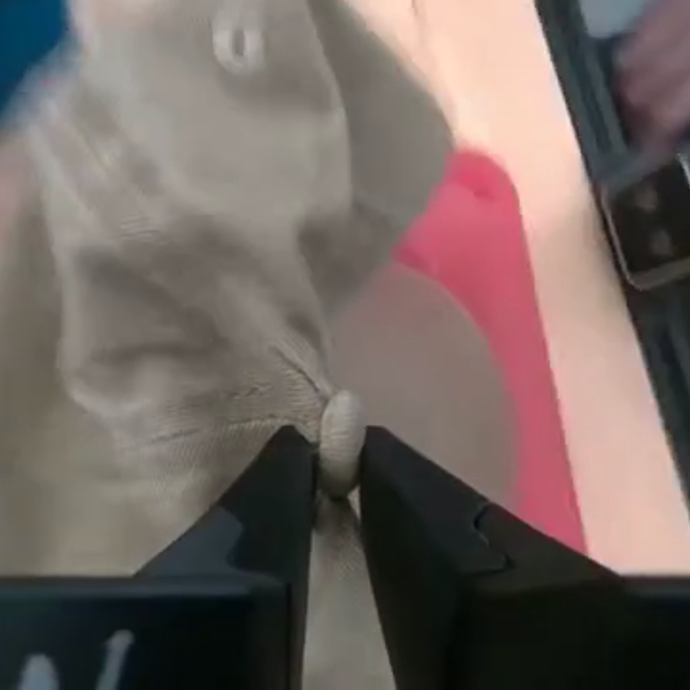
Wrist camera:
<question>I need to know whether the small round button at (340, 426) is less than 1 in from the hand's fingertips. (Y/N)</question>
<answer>Y</answer>
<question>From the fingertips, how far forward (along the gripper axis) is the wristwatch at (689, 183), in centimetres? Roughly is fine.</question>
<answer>Something like 13 cm.</answer>
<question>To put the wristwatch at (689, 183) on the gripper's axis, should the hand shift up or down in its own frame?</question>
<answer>Move up.</answer>
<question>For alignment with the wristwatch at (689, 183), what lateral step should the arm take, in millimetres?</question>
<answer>136 mm right.</answer>
